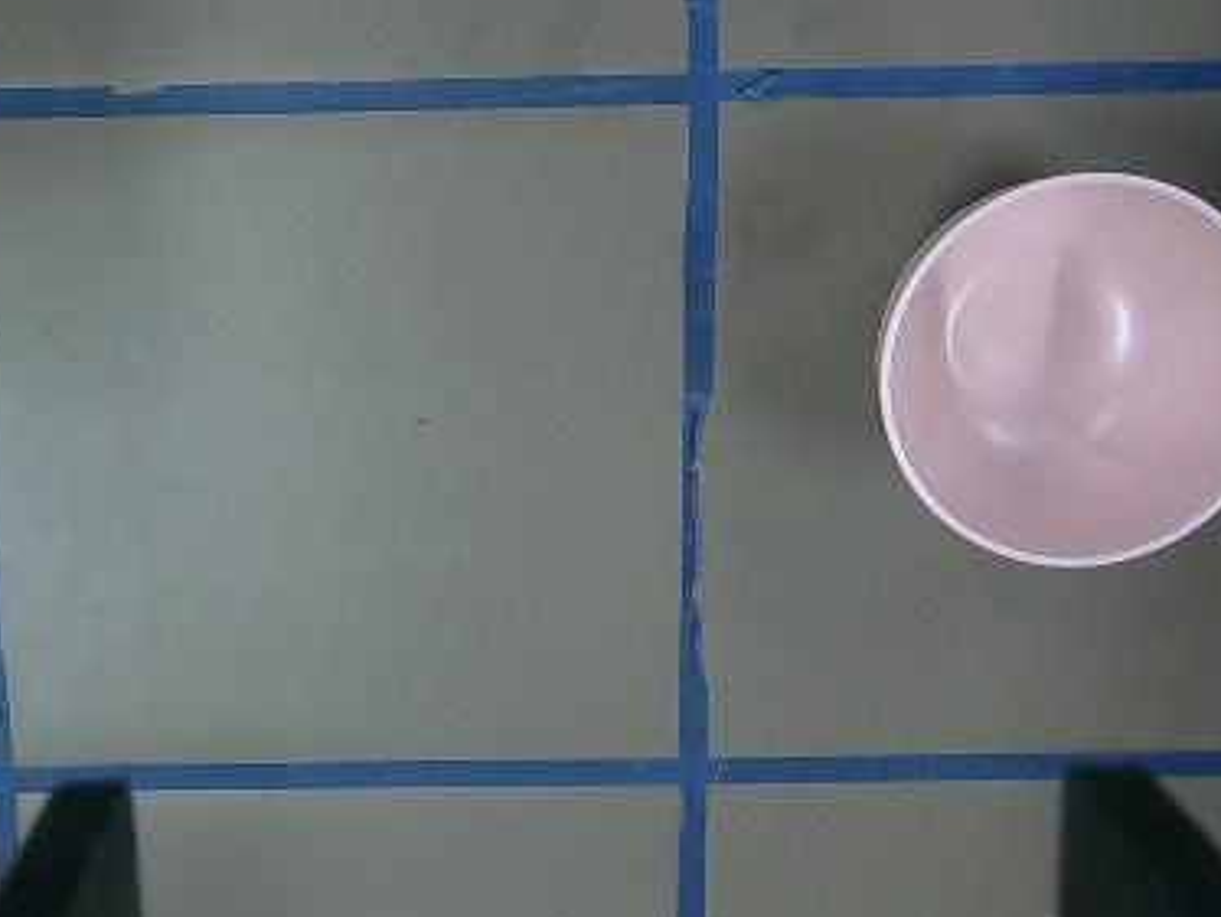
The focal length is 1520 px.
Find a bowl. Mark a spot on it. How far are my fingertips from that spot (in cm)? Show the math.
Where the fingertips would meet: pixel (589, 808), depth ≈ 16.0 cm
Bowl: pixel (1082, 357), depth ≈ 49.8 cm
Ahead = object depth − fingertip depth = 49.8 − 16.0 = 33.8 cm
Right of the fingertips ≈ 18.8 cm
Down from the fingertips ≈ -2.7 cm
Straight-line distance = √(ahead² + right² + down²) = √(33.8² + 18.8² + (-2.7)²) = 38.8 cm
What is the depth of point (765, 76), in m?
0.486
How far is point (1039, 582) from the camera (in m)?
0.516
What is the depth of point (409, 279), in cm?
49.9
